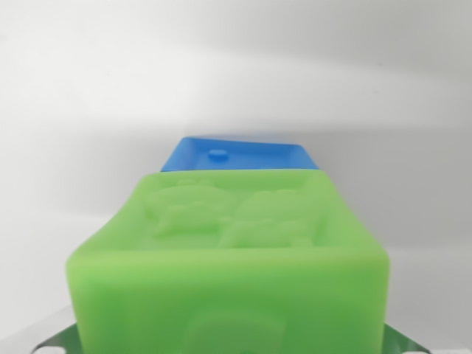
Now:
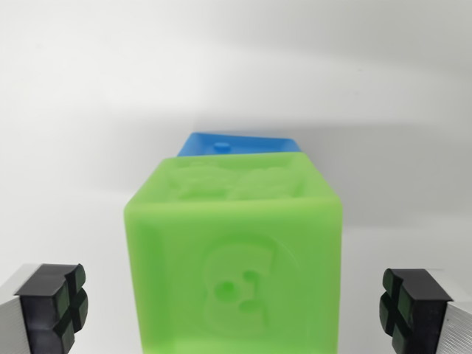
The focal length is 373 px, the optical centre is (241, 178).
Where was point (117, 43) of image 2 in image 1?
[92, 31]
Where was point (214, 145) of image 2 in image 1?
[209, 153]
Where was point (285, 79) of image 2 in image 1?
[293, 74]
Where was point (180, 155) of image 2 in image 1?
[165, 169]
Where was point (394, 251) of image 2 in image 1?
[417, 274]
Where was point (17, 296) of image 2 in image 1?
out of view
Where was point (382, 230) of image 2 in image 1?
[404, 250]
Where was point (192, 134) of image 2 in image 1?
[182, 139]
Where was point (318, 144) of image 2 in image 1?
[331, 150]
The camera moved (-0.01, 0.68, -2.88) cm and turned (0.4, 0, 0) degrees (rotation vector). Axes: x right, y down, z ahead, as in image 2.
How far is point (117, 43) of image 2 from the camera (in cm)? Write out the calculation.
Match in image 1: (92, 31)
Lens distortion: small
With the camera's turn undone = (92, 31) rotated by (-0.4, 0, 0) degrees = (92, 34)
Shift in x = 92 - 117 = -25 px
Pixels from centre = 92 - 241 = -149 px
Depth = (focal length · move right - pixels from centre · move ahead) / shift = (373 · (-0.01) - (-149) · (-2.88)) / (-25) = (-3.73 - 429.12) / (-25) = -432.85 / (-25) = 17.3 cm
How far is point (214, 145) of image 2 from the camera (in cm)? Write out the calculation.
Match in image 1: (209, 153)
Lens distortion: small
With the camera's turn undone = (209, 153) rotated by (-0.4, 0, 0) degrees = (209, 156)
Shift in y = 156 - 145 = 11 px
Pixels from centre = 156 - 178 = -22 px
Depth = (focal length · move down - pixels from centre · move ahead) / shift = (373 · 0.68 - (-22) · (-2.88)) / 11 = (253.64 - 63.36) / 11 = 190.28 / 11 = 17.3 cm
